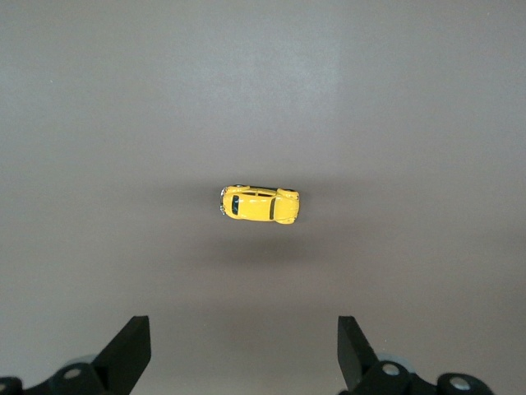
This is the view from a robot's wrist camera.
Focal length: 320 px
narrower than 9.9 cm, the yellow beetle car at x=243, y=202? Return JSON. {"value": true}
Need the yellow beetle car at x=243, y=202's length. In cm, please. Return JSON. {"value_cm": 10.5}
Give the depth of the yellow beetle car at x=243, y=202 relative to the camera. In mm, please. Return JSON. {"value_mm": 422}
